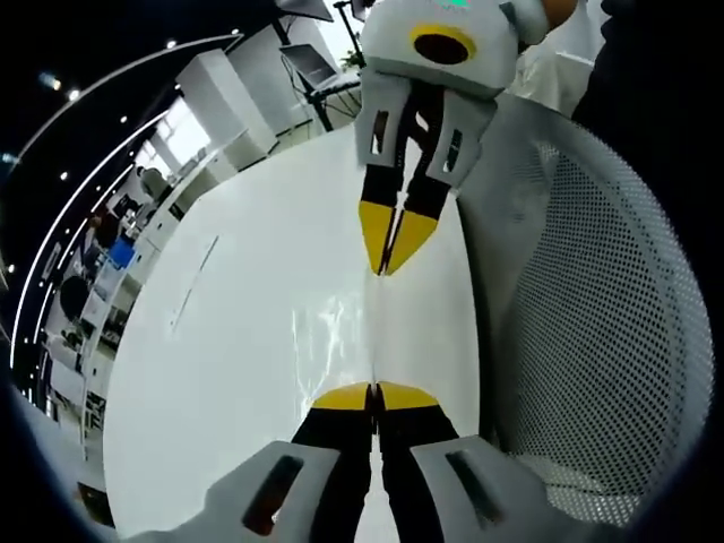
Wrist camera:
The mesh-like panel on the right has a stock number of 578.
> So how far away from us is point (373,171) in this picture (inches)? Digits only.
5.3
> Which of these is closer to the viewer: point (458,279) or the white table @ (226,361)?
point (458,279)
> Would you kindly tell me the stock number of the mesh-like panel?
The stock number of the mesh-like panel is 578.
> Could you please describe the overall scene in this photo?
A wide, fisheye view shows two grippers with yellow tips facing each other over a glossy white surface. A grey mesh-like panel curves along the right side. On the left, a bright room with desks, white cabinets and ceiling lights can be seen in the background.
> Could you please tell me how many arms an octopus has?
An octopus has eight arms.
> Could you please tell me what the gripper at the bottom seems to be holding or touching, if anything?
Possibly a thin, clear, film-like material
